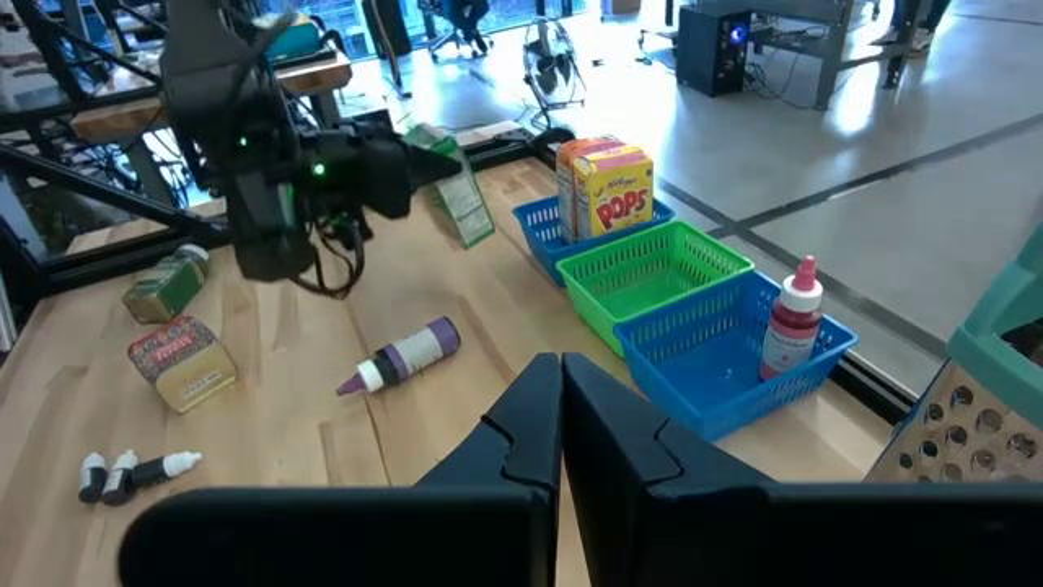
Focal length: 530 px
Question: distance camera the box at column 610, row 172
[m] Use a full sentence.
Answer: The range from the camera to the box at column 610, row 172 is 0.522 m.

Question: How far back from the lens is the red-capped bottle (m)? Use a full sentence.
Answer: From where the picture was taken, the red-capped bottle is about 0.397 m away.

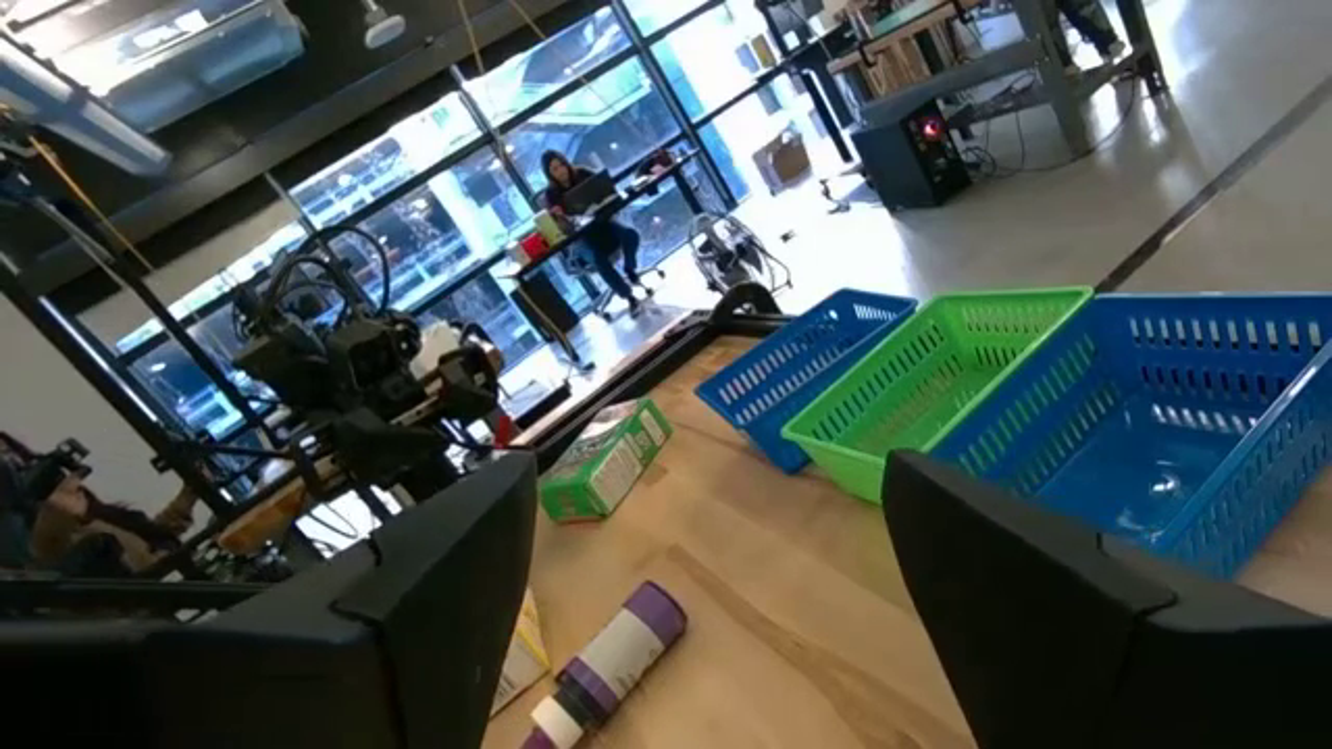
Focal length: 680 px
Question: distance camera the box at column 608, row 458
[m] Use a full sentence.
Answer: The range from the camera to the box at column 608, row 458 is 0.578 m.

